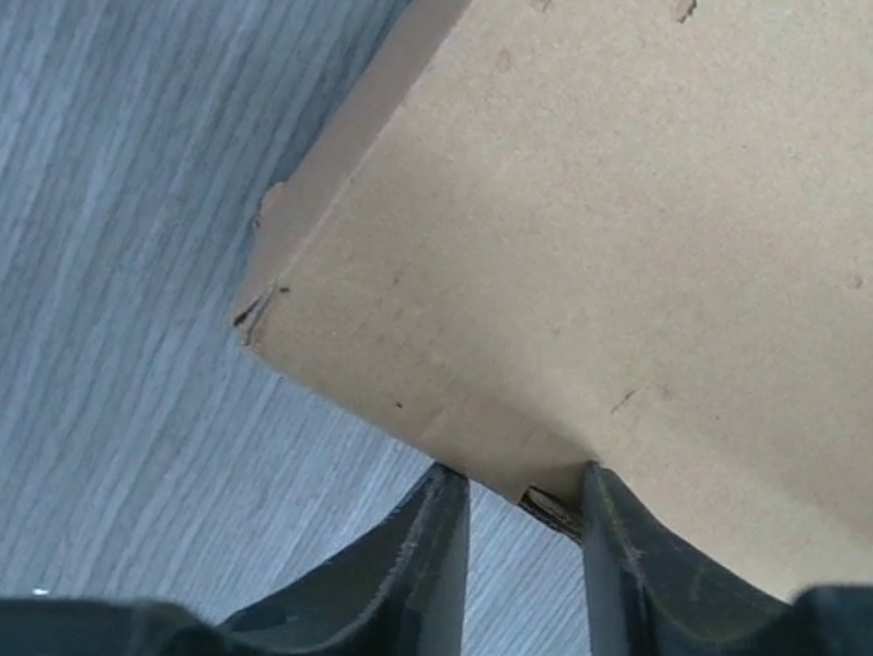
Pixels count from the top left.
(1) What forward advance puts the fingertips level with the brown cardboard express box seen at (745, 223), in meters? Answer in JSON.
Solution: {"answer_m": 0.023}
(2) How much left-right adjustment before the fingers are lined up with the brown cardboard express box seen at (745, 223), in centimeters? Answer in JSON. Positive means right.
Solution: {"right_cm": 4.0}
